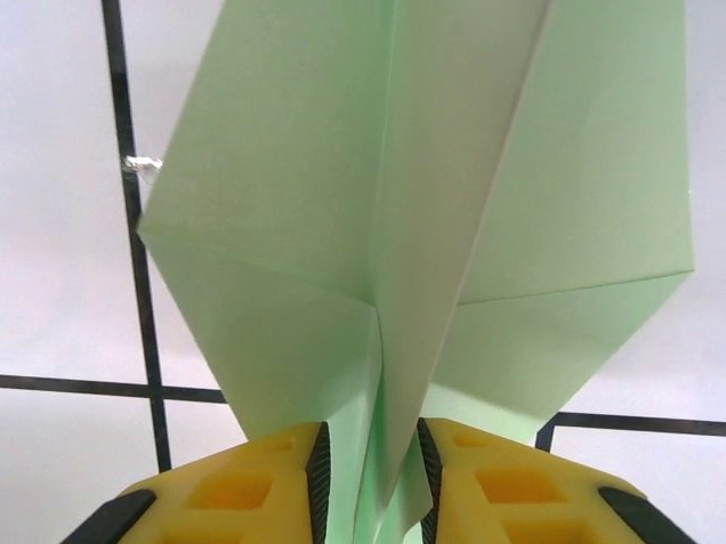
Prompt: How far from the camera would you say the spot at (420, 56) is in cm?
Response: 7.8 cm or so.

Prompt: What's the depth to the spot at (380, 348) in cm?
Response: 9.4 cm from the camera.

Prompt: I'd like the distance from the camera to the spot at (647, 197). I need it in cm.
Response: 9.0 cm or so.

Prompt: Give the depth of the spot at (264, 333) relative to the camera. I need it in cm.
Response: 9.7 cm or so.

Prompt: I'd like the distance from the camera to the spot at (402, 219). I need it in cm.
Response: Close to 8.5 cm.

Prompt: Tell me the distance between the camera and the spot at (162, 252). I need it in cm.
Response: The camera is 9.3 cm from the spot at (162, 252).

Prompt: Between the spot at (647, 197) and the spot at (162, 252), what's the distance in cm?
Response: ~9.9 cm

